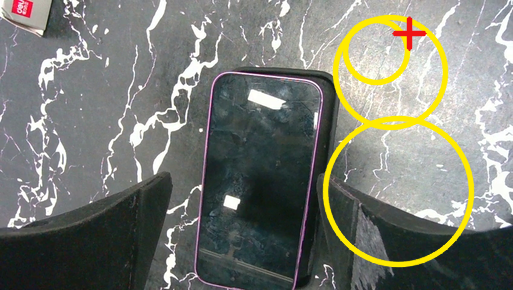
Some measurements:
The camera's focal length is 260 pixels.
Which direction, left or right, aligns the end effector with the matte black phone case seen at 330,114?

right

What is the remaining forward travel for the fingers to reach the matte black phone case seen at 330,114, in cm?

4.0 centimetres

